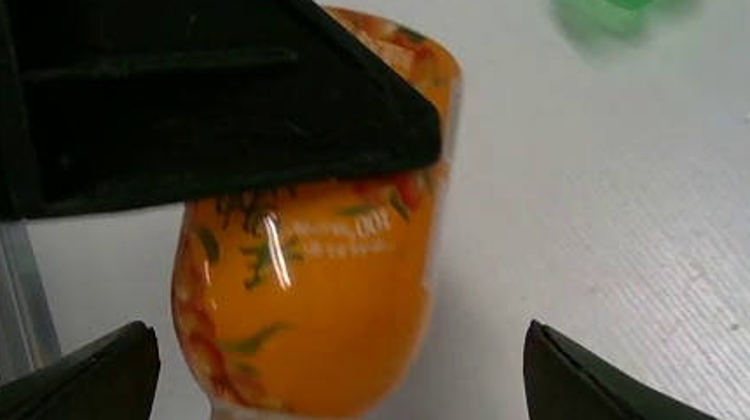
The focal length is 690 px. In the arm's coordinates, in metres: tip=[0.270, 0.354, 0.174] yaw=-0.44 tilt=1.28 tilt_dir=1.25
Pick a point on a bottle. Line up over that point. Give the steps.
Bottle: at (300, 288)
Going straight down, the gripper lands at: (339, 340)
Error right in the picture ≈ -0.001 m
Error up in the picture ≈ 0.007 m
Picture right, in the arm's axes = (cos(yaw), sin(yaw)) = (cos(-0.44), sin(-0.44)) = (0.905, -0.426)
Picture up, in the arm's axes = (-sin(yaw), cos(yaw)) = (0.426, 0.905)
Move = error right · picture right + error up · picture up = -0.001 · (0.905, -0.426) + 0.007 · (0.426, 0.905) = (0.002, 0.007) m
Target = tip + move = (0.270, 0.354) + (0.002, 0.007) = (0.272, 0.361) m
Length of the move = √(0.002² + 0.007²) = 0.007 m
Already lined up (within 0.02 m)? 0.007 < 0.02, so yes
